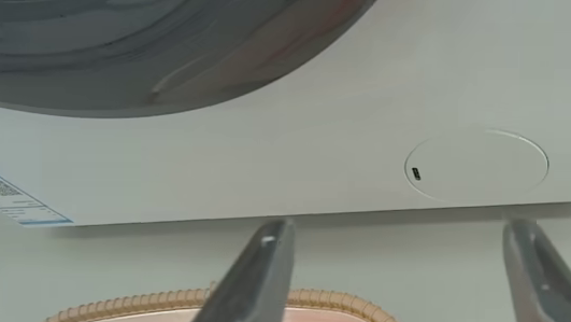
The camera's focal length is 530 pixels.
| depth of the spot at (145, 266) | 60.1 centimetres |
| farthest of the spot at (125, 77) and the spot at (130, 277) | the spot at (130, 277) |
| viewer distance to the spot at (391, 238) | 51.1 centimetres |
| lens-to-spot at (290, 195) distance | 50.1 centimetres |
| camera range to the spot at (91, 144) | 48.6 centimetres |
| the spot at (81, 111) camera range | 39.1 centimetres |
